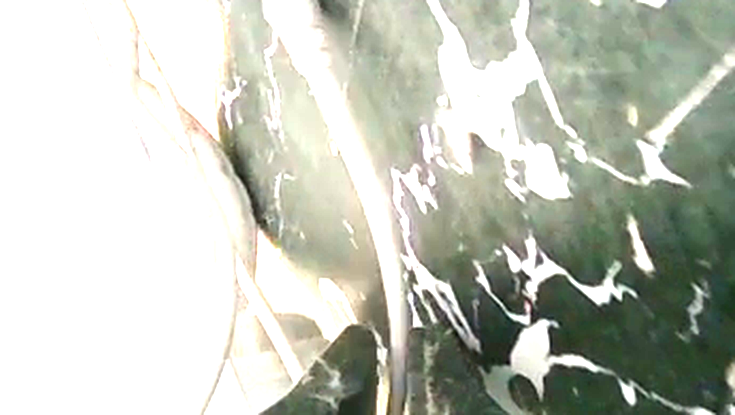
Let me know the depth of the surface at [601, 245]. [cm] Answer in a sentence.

The camera is 9.2 centimetres from the surface at [601, 245].

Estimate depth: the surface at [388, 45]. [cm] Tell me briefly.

12.3 centimetres.

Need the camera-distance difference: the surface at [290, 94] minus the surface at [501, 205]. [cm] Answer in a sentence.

The surface at [290, 94] sits 6.3 centimetres further back.

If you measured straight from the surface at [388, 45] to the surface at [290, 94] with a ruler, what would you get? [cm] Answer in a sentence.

It's about 5.4 centimetres.

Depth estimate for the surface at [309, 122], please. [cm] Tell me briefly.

Looks like 17.0 centimetres.

